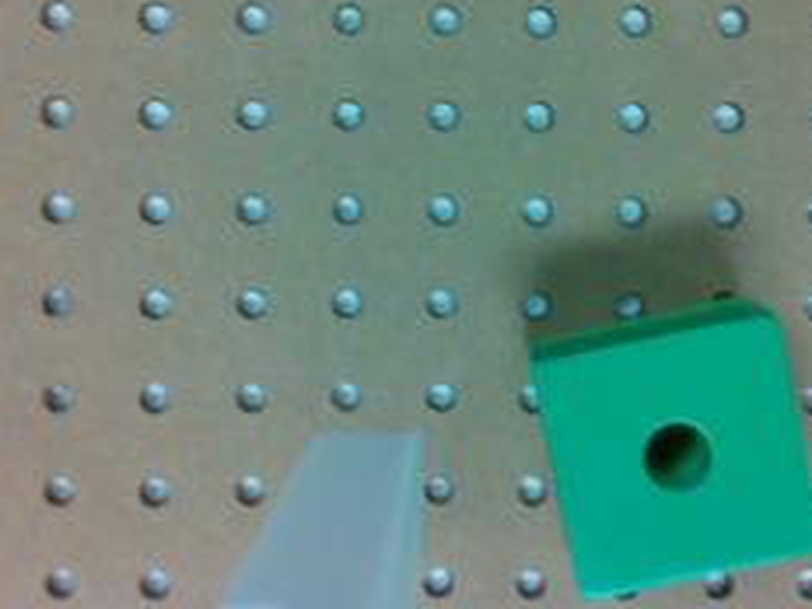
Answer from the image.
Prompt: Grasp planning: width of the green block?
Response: ~5.9 cm

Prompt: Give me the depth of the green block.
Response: ~25.8 cm

